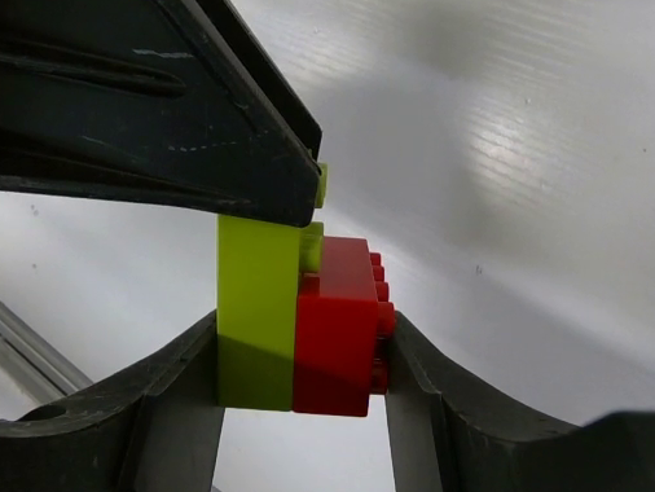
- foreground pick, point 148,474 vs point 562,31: point 148,474
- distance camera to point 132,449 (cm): 7.2
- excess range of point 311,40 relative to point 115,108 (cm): 15.6
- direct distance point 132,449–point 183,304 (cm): 23.9
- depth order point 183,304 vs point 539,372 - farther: point 183,304
